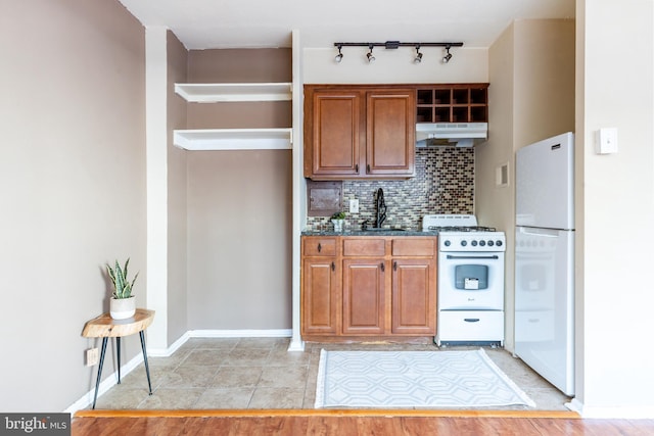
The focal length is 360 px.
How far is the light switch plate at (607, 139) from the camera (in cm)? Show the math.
Edges: (606, 128), (606, 154)
Physical size ≈ 14.3 cm
Apparent size = 154 - 128 = 26 px
Depth = focal length * physical size / apparent size = 360 * 14.3 / 26 = 198.0 cm
